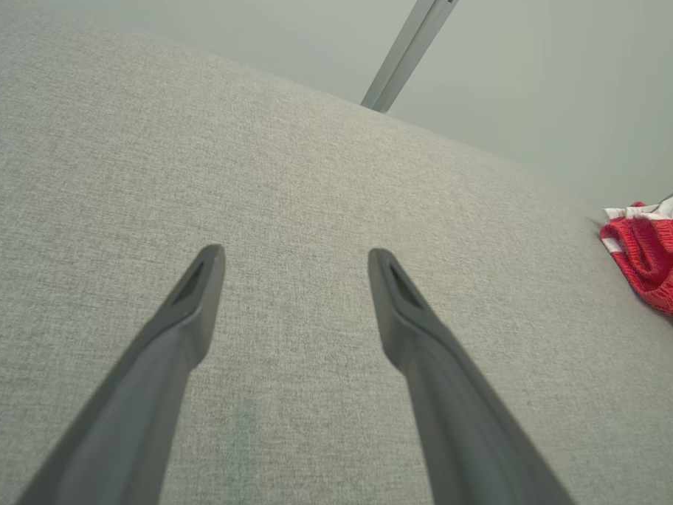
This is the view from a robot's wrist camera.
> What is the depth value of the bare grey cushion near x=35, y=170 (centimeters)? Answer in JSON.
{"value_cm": 16.1}
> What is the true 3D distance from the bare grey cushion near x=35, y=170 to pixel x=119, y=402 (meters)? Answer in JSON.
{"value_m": 0.169}
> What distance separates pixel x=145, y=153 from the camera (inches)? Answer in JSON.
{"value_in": 7.9}
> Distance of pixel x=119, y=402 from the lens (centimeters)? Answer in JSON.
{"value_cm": 5.9}
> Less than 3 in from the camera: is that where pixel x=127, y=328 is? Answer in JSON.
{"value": false}
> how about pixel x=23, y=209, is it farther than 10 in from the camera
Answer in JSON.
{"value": false}
